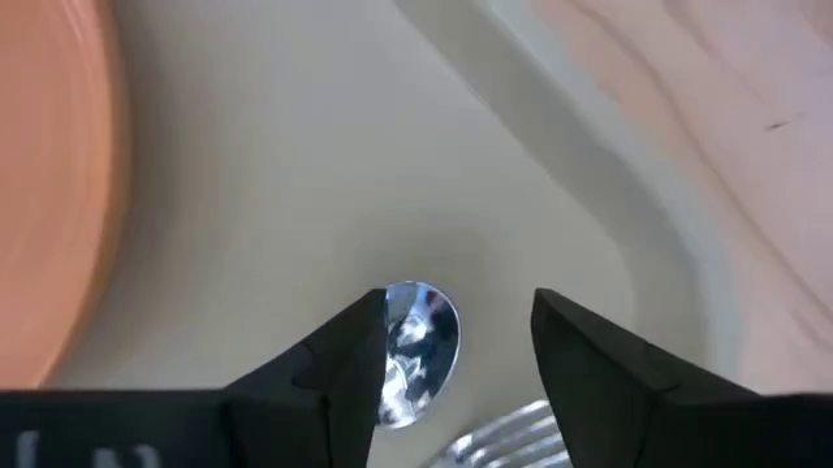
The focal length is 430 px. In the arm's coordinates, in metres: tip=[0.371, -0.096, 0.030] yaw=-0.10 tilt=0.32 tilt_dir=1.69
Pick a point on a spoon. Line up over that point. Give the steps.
Spoon: pixel (414, 350)
Going straight down, the gripper lands at: (457, 290)
Error right in the picture ≈ -0.014 m
Error up in the picture ≈ -0.020 m
Picture right, in the arm's axes = (cos(yaw), sin(yaw)) = (cos(-0.10), sin(-0.10)) = (0.995, -0.100)
Picture up, in the arm's axes = (-sin(yaw), cos(yaw)) = (0.100, 0.995)
Move = error right * picture right + error up * picture up = -0.014 * (0.995, -0.100) + (-0.020) * (0.100, 0.995) = (-0.016, -0.019) m
Target = tip + move = (0.371, -0.096) + (-0.016, -0.019) = (0.355, -0.115) m
Length of the move = sqrt((-0.016)^2 + (-0.019)^2) = 0.025 m
Lined up before moving (within 0.02 m)? 0.025 >= 0.02, so no
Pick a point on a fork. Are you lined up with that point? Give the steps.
Fork: pixel (510, 436)
Going straight down, the gripper lands at: (457, 290)
Error right in the picture ≈ 0.018 m
Error up in the picture ≈ -0.050 m
Picture right, in the arm's axes = (cos(yaw), sin(yaw)) = (cos(-0.10), sin(-0.10)) = (0.995, -0.100)
Picture up, in the arm's axes = (-sin(yaw), cos(yaw)) = (0.100, 0.995)
Move = error right * picture right + error up * picture up = 0.018 * (0.995, -0.100) + (-0.050) * (0.100, 0.995) = (0.013, -0.052) m
Target = tip + move = (0.371, -0.096) + (0.013, -0.052) = (0.384, -0.148) m
Length of the move = sqrt(0.013^2 + (-0.052)^2) = 0.054 m
Lined up (within 0.02 m)? 0.054 >= 0.02, so no
